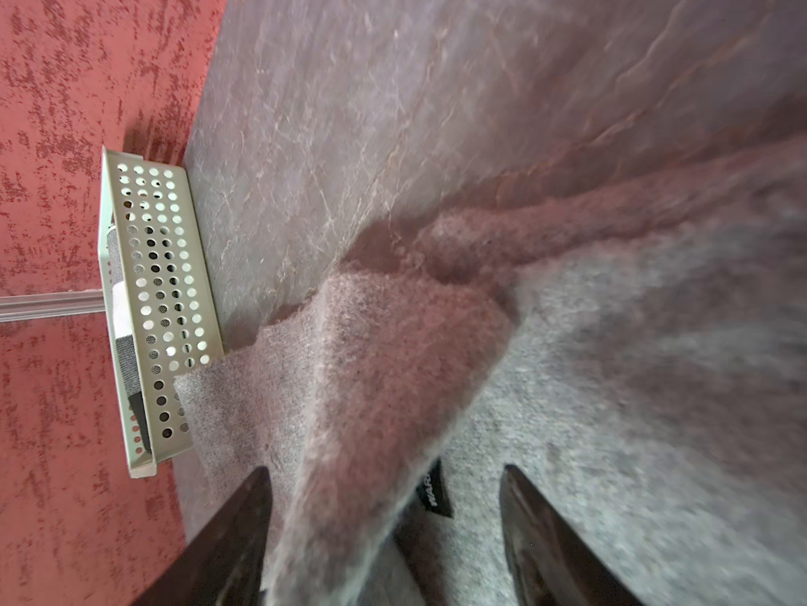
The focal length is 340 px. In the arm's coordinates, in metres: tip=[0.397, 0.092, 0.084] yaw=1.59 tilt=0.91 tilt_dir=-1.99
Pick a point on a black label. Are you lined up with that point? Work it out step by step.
Black label: at (435, 492)
Going straight down, the gripper lands at: (513, 412)
Error right in the picture ≈ -0.038 m
Error up in the picture ≈ -0.052 m
Picture right, in the arm's axes = (cos(yaw), sin(yaw)) = (cos(1.59), sin(1.59)) = (-0.019, 1.000)
Picture up, in the arm's axes = (-sin(yaw), cos(yaw)) = (-1.000, -0.019)
Move = error right × picture right + error up × picture up = -0.038 × (-0.019, 1.000) + (-0.052) × (-1.000, -0.019) = (0.053, -0.037) m
Target = tip + move = (0.397, 0.092) + (0.053, -0.037) = (0.450, 0.055) m
Distance to move = √(0.053² + (-0.037)²) = 0.065 m
Lined up (within 0.02 m)? 0.065 ≥ 0.02, so no
